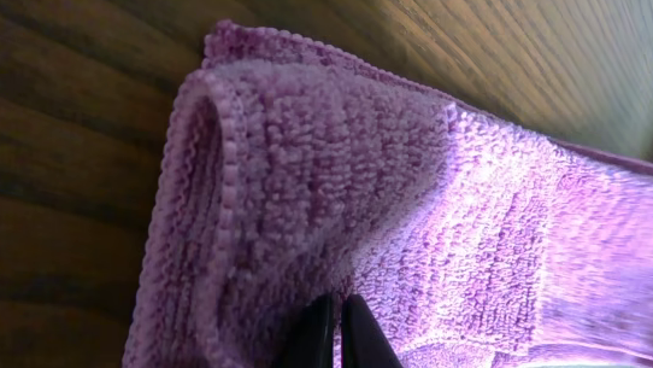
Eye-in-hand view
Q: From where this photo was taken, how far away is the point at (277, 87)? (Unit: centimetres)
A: about 7.1 centimetres
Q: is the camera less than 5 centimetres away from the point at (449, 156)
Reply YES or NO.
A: NO
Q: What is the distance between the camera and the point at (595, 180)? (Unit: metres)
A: about 0.170 metres
